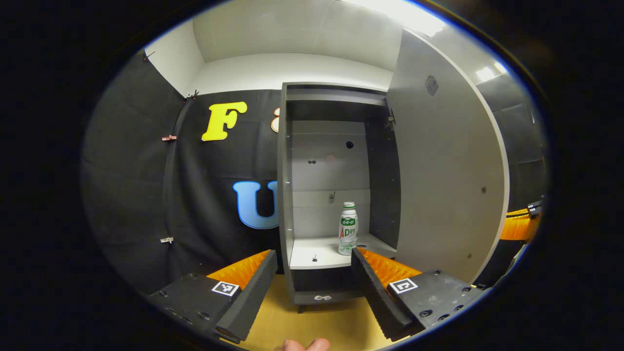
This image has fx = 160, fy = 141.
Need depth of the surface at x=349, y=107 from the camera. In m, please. roughly 0.489 meters
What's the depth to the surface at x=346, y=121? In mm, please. roughly 685 millimeters
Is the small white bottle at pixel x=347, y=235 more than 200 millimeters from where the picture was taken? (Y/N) Y
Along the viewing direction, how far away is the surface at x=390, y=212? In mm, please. roughly 475 millimeters
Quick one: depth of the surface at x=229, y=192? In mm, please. roughly 747 millimeters
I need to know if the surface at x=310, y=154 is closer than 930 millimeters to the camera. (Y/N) Y
